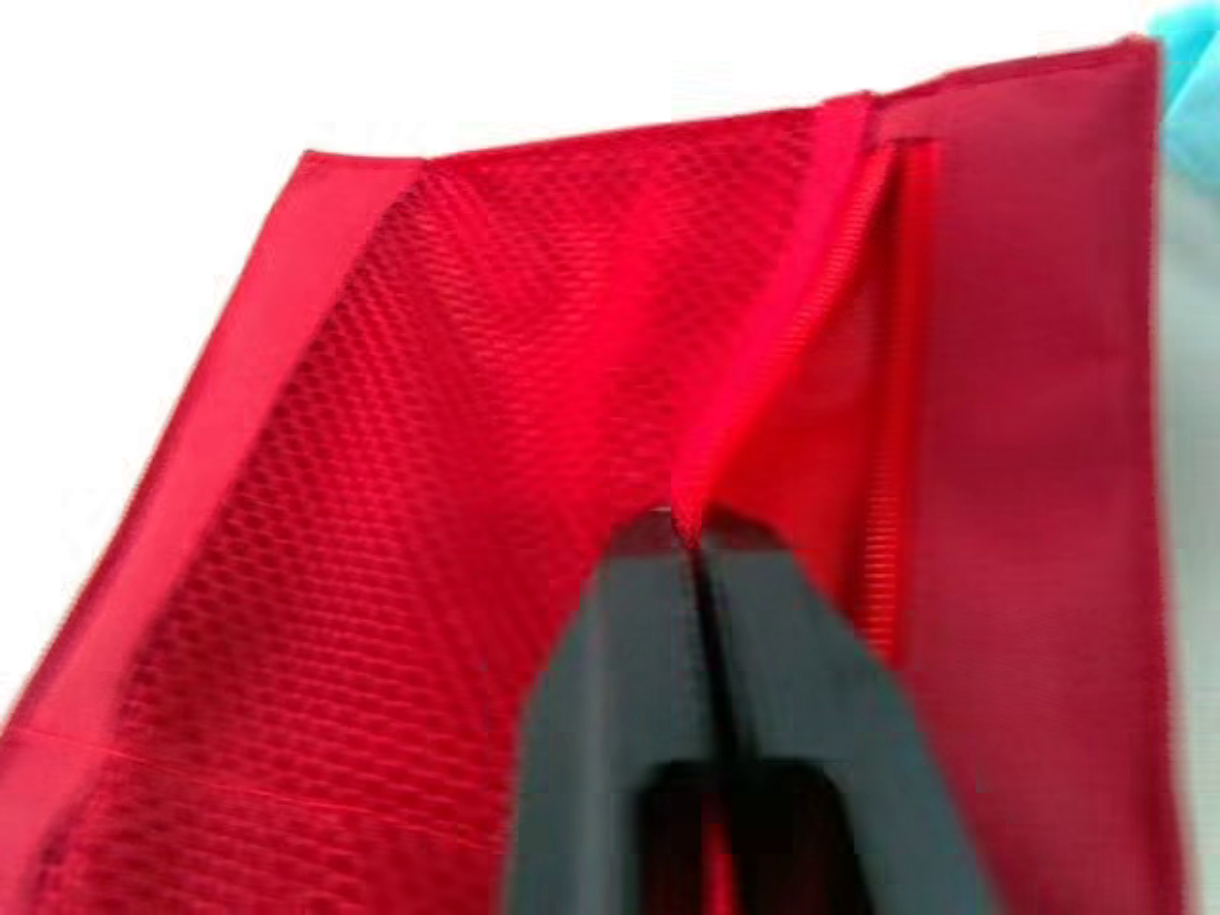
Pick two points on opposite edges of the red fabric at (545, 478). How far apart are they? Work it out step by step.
Real size ≈ 17.4 cm
Opposite edges: (147, 478), (1154, 478)
Apparent size = 1154 − 147 = 1007 px
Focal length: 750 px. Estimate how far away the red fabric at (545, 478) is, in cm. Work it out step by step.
Distance from the camera = focal length × real size ÷ apparent size = 750 × 17.4 ÷ 1007 = 13.0 cm
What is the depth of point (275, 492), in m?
0.136
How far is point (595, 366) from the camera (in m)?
0.129
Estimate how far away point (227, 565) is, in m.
0.130
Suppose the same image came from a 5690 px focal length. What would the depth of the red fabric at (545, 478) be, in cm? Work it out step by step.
Distance from the camera = focal length × real size ÷ apparent size = 5690 × 17.4 ÷ 1007 = 98.3 cm
